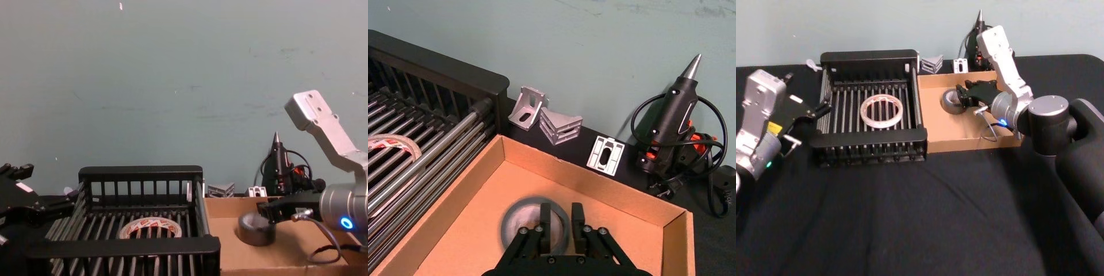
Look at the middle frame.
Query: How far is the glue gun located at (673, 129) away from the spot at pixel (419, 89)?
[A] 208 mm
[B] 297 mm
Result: [B]
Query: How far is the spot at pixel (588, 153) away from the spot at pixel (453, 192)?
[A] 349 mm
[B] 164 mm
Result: [B]
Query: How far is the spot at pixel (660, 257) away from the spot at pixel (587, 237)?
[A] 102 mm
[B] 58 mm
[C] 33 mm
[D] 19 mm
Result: [A]
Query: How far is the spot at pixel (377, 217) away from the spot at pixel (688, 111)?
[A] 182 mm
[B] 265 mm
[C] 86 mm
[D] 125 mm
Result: [B]
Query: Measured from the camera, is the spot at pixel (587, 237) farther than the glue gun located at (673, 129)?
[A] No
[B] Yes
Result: [A]
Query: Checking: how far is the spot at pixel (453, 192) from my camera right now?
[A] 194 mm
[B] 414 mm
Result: [A]
